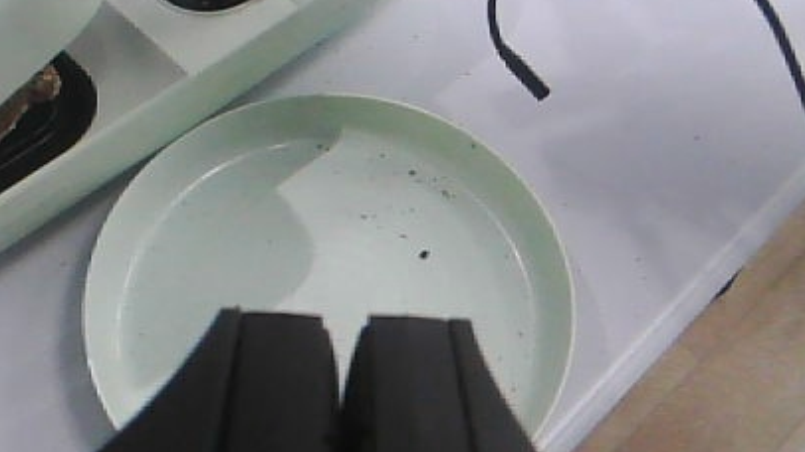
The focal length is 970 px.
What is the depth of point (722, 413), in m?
1.176
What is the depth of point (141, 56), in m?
0.379
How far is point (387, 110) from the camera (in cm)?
41.8
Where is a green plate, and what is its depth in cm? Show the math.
Location: (342, 209)
Edge pixels: (93, 258), (565, 269)
Size in pixels = √((565 − 93)² + (269 − 258)²) = 472 px
Real size ≈ 18.2 cm
Distance from the camera = focal length × real size / size in pixels = 970 × 18.2 / 472 = 37.4 cm
